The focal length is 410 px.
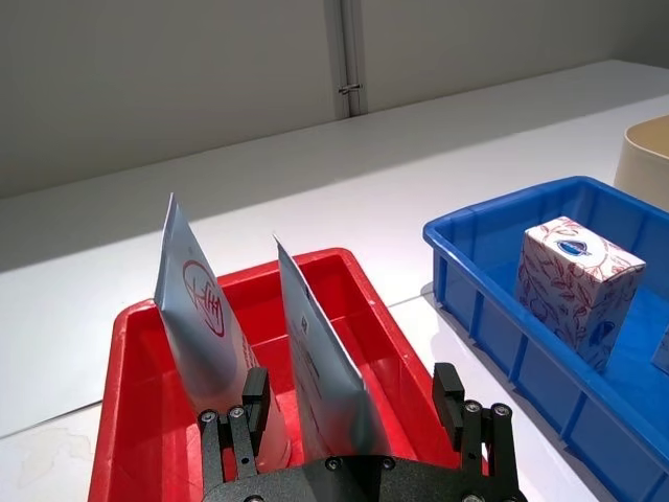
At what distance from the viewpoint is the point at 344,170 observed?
23.24 inches

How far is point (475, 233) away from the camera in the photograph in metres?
0.371

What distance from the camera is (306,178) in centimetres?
58.3

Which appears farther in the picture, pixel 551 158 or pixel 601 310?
pixel 551 158

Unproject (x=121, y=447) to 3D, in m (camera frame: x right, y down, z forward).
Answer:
(-0.121, 0.111, 0.234)

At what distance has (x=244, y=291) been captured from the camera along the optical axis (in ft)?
1.101

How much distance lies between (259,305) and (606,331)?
0.256 metres

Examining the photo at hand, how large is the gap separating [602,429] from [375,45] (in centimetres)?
66.4

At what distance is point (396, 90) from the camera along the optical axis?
0.767 m

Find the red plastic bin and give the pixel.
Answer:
[392, 325]

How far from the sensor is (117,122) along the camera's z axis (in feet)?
2.117

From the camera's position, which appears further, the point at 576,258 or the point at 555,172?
the point at 555,172

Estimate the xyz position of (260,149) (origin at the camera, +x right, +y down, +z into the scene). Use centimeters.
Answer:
(-11.9, -17.2, 67.2)

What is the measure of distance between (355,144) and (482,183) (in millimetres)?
215

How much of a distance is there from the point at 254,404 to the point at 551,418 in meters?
0.217

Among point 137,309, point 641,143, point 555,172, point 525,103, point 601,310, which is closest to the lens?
point 601,310

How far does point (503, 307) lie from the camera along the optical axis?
272 millimetres

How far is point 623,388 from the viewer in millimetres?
291
